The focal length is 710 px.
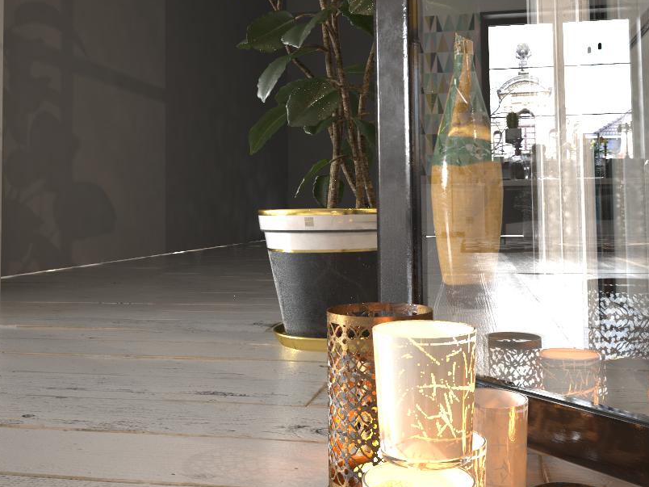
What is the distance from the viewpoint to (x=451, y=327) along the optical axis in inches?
23.3

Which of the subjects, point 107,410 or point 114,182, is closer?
point 107,410

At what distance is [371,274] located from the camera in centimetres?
150

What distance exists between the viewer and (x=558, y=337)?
81cm

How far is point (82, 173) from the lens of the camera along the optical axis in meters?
4.07

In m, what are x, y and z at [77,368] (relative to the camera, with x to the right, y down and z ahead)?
(-0.47, 0.24, 1.40)

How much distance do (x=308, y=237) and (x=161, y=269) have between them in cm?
244

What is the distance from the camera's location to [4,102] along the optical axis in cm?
339

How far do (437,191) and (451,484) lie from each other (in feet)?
1.62

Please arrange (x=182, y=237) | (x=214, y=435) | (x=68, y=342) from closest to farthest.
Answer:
(x=214, y=435), (x=68, y=342), (x=182, y=237)

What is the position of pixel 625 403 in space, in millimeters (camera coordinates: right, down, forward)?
(311, 164, 747)

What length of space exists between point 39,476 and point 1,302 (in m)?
1.79

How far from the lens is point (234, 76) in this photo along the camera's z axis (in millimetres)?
6480

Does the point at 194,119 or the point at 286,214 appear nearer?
the point at 286,214

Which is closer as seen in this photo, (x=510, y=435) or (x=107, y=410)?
(x=510, y=435)

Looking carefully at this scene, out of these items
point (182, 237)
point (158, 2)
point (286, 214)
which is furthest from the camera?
point (182, 237)

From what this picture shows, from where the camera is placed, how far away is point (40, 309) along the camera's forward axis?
224 centimetres

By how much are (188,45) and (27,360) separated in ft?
14.4

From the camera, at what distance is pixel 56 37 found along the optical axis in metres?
3.78

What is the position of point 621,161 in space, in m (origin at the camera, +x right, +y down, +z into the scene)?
(0.31, -0.08, 0.73)

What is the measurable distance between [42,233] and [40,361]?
2.43m

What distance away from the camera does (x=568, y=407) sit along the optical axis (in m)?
0.80

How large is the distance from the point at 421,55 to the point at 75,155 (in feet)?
11.1
